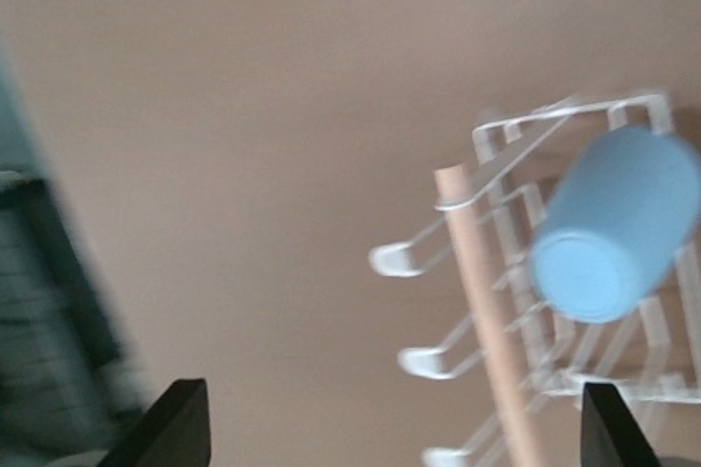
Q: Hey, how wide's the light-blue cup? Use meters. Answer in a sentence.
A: Edge to edge, the light-blue cup spans 0.069 meters.
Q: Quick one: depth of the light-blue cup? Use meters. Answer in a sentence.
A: From the look of it, the light-blue cup is 0.287 meters from the camera.
